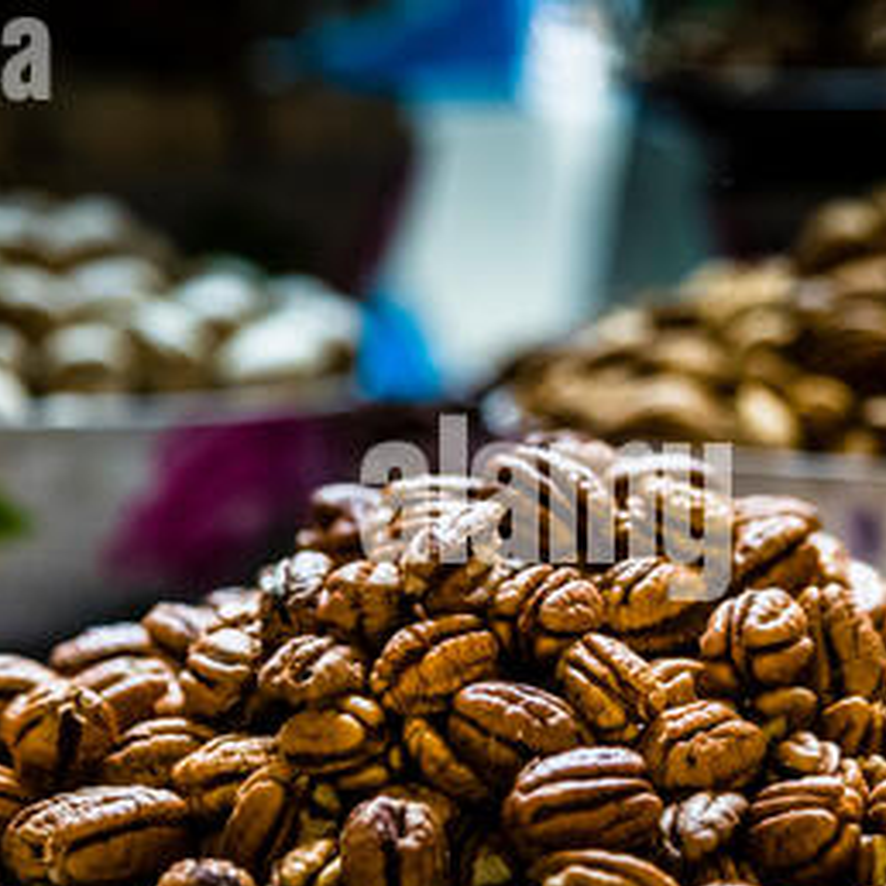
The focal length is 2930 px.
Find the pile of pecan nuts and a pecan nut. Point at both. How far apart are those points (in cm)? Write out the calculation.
Pile of pecan nuts: at (568, 757), depth ~ 47.0 cm
Pecan nut: at (97, 836), depth ~ 47.5 cm
Difference in the image plane ~ 7.7 cm
Depth difference = 47.5 - 47.0 = 0.5 cm
Straight-line distance = sqrt(difference in the image plane**2 + depth difference**2) = sqrt(7.7**2 + 0.5**2) = 7.7 cm
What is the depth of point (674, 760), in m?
0.476
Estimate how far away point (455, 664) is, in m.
0.484
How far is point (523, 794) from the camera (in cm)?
46.7
